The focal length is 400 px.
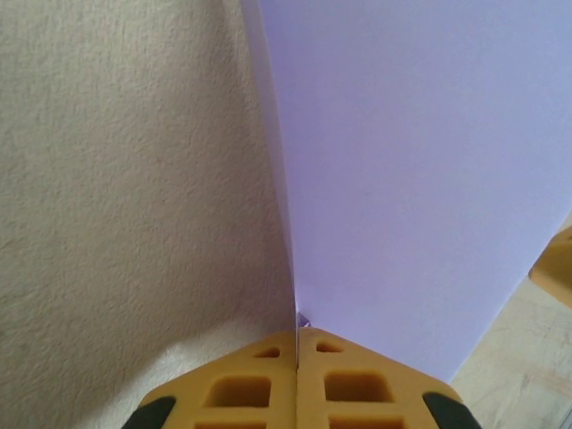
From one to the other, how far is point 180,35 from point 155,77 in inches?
0.42

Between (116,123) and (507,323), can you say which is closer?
(116,123)

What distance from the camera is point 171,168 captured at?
8.8cm

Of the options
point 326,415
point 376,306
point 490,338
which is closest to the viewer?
point 326,415

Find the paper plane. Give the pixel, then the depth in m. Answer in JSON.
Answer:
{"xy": [429, 163], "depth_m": 0.149}

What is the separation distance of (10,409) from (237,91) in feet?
0.26

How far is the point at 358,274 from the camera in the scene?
0.14 m

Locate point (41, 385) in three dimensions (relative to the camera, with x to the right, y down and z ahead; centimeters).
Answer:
(-4.8, 3.3, 7.9)

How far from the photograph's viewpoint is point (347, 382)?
0.07 m

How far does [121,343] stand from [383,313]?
0.330ft

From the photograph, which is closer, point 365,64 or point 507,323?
point 365,64

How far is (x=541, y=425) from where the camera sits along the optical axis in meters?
0.42

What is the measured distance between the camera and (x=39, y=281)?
75mm

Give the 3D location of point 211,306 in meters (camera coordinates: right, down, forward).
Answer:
(-0.019, 0.024, 0.103)

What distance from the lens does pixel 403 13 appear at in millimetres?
129

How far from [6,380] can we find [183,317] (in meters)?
0.04

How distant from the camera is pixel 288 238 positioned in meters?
0.12

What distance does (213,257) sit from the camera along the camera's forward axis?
0.10 metres
